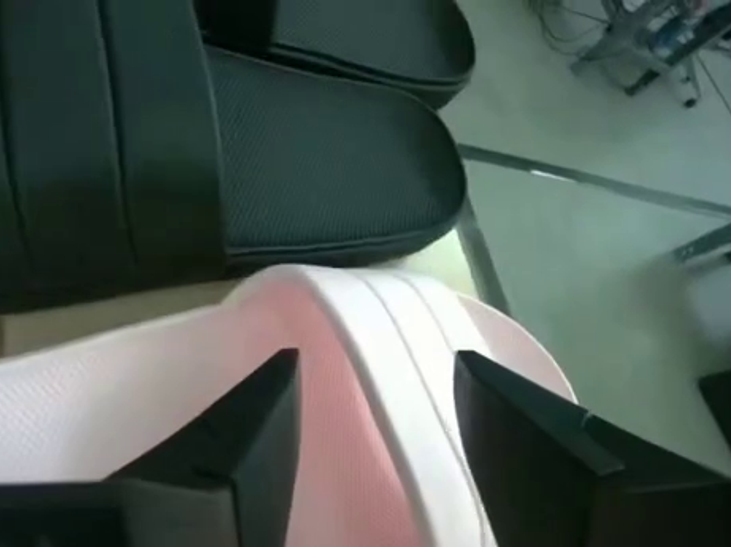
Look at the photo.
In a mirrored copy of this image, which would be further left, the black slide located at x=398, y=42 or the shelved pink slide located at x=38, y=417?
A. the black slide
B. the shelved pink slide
A

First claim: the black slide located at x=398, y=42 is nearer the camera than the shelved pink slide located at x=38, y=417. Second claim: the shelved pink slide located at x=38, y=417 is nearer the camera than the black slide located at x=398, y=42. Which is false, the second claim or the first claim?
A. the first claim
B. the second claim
A

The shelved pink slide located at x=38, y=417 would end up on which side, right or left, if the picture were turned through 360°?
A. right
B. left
B

